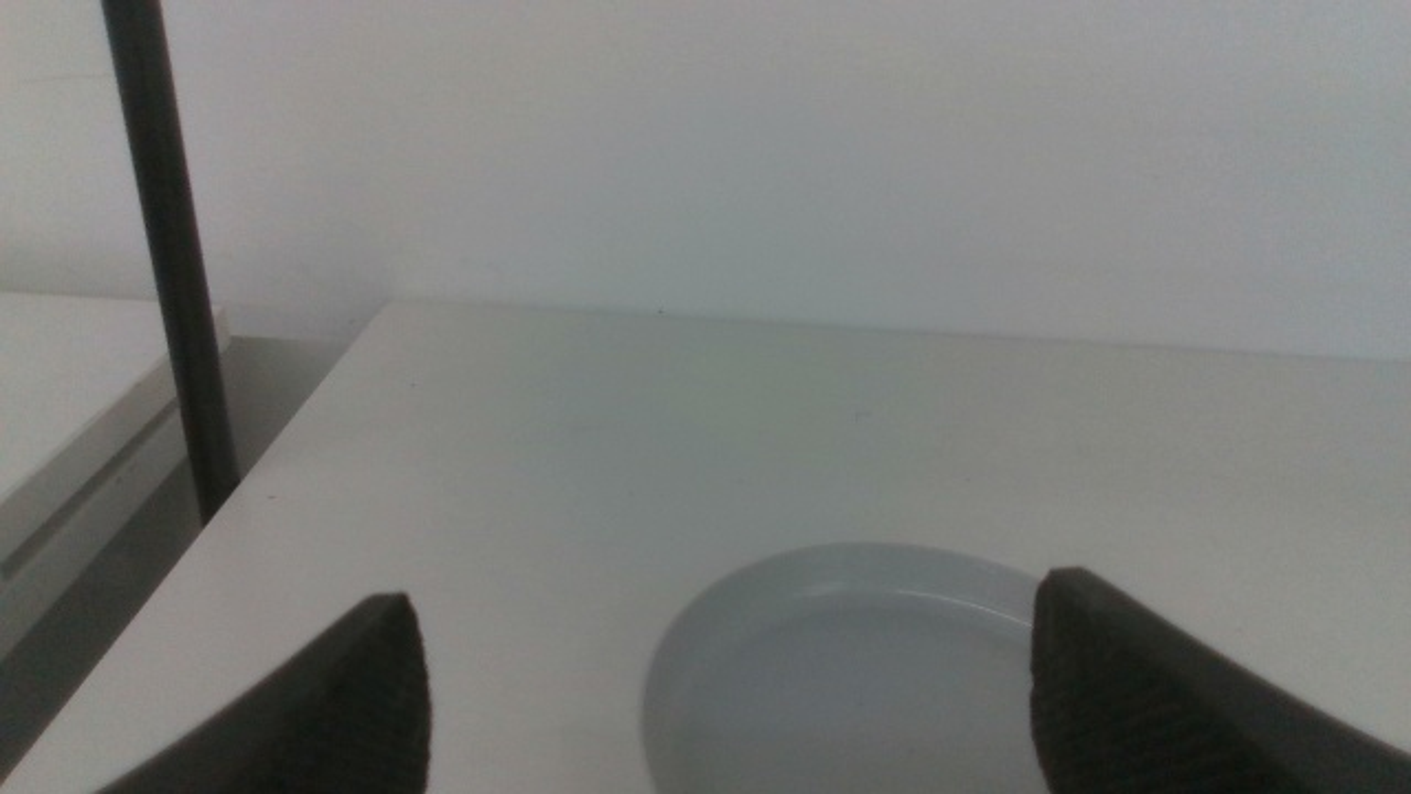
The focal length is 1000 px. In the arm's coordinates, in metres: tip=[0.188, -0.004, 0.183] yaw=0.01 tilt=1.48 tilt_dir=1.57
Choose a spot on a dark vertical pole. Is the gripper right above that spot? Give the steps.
Dark vertical pole: at (170, 243)
Spot straight below the gripper: below the picture
Error right in the picture ≈ -0.206 m
Error up in the picture ≈ 0.288 m
Picture right, in the arm's axes = (cos(yaw), sin(yaw)) = (cos(0.01), sin(0.01)) = (1.000, 0.010)
Picture up, in the arm's axes = (-sin(yaw), cos(yaw)) = (-0.010, 1.000)
Move = error right × picture right + error up × picture up = -0.206 × (1.000, 0.010) + 0.288 × (-0.010, 1.000) = (-0.209, 0.286) m
Goal = tip + move = (0.188, -0.004) + (-0.209, 0.286) = (-0.021, 0.282) m
Length of the move = √((-0.209)² + 0.286²) = 0.354 m
Lined up (within 0.02 m)? 0.354 ≥ 0.02, so no
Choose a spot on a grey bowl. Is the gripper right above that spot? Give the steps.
Grey bowl: at (858, 676)
Spot straight below the gripper: below the picture
Error right in the picture ≈ 0.069 m
Error up in the picture ≈ 0.182 m
Picture right, in the arm's axes = (cos(yaw), sin(yaw)) = (cos(0.01), sin(0.01)) = (1.000, 0.010)
Picture up, in the arm's axes = (-sin(yaw), cos(yaw)) = (-0.010, 1.000)
Move = error right × picture right + error up × picture up = 0.069 × (1.000, 0.010) + 0.182 × (-0.010, 1.000) = (0.067, 0.183) m
Goal = tip + move = (0.188, -0.004) + (0.067, 0.183) = (0.255, 0.179) m
Length of the move = √(0.067² + 0.183²) = 0.195 m
Lined up (within 0.02 m)? 0.195 ≥ 0.02, so no
